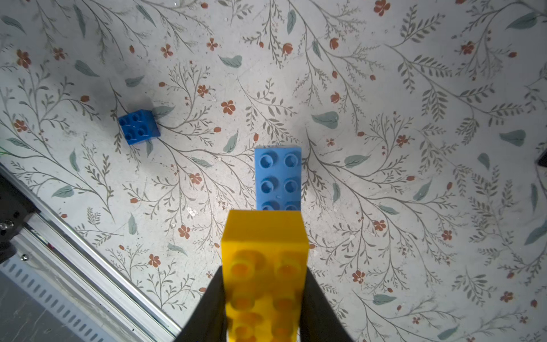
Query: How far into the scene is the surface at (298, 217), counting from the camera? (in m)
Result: 0.085 m
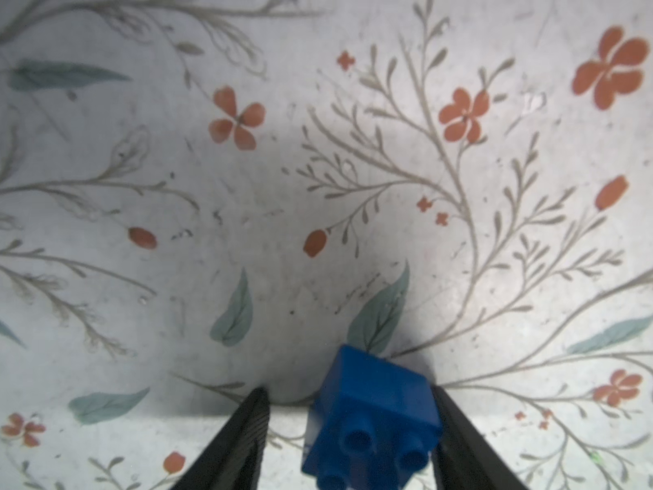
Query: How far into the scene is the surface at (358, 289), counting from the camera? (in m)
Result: 0.083 m
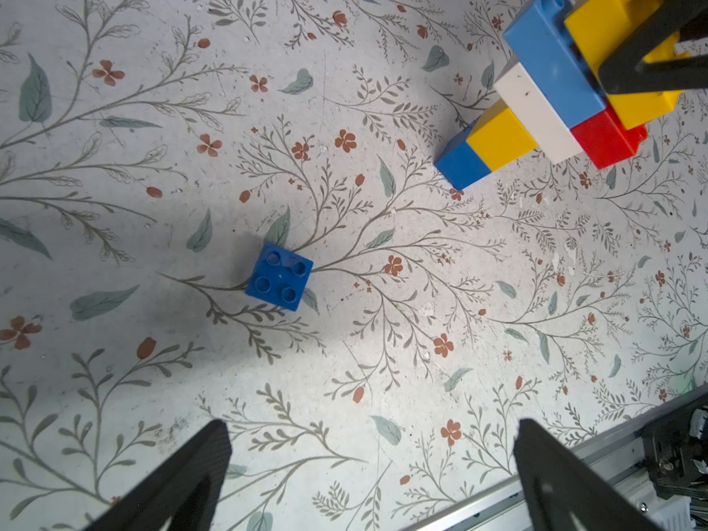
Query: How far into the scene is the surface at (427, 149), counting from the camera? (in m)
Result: 0.250 m
